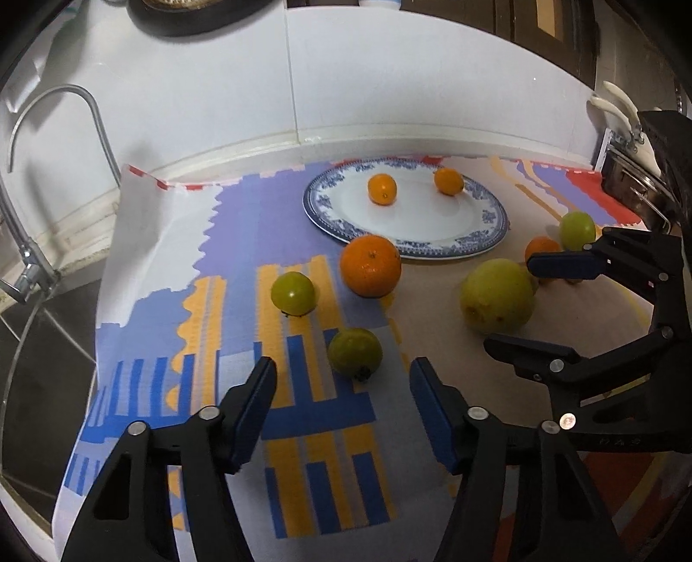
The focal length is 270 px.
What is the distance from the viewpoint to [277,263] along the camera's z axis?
0.706 ft

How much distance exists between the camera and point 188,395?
0.450ft

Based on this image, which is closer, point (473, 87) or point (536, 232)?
point (536, 232)

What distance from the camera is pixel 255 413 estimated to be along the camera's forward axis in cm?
8.5

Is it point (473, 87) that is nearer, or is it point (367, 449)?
point (367, 449)

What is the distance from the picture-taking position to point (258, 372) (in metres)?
0.10

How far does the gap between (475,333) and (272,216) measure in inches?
8.71

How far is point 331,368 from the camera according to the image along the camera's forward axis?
15.1cm

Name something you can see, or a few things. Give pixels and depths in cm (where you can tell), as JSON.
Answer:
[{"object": "pot", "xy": [636, 190]}, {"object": "white tiled wall", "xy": [389, 87], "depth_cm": 28.1}, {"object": "blue-and-white plate", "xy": [489, 216], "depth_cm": 23.9}, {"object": "big yellow-green fruit", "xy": [496, 295], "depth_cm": 13.2}]

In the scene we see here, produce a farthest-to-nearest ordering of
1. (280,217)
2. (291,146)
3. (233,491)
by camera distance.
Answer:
(291,146)
(280,217)
(233,491)

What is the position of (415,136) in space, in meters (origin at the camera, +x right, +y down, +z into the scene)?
(0.107, -0.233, 0.335)

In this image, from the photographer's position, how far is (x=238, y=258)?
0.734 feet

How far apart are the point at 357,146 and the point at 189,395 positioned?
13.83 inches

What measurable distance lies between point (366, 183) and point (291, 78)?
0.18 metres

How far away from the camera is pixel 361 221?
0.803 ft

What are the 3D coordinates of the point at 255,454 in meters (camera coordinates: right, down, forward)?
(-0.046, 0.084, 0.116)

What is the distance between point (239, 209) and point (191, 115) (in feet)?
0.54

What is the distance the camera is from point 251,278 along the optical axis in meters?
0.20
